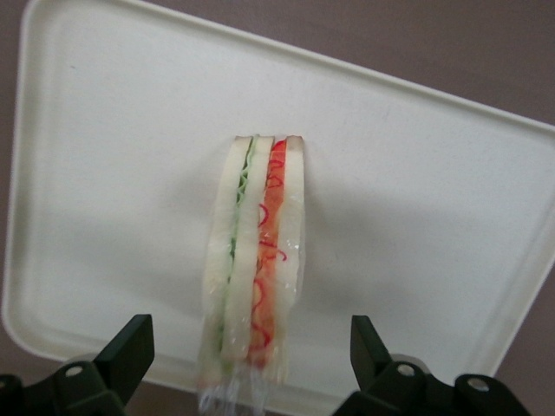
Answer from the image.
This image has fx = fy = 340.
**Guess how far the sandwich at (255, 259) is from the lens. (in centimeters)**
17.2 cm

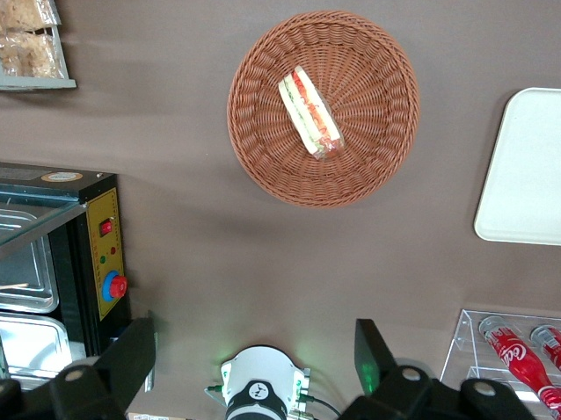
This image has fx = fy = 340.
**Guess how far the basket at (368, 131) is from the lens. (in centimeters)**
56.9 cm

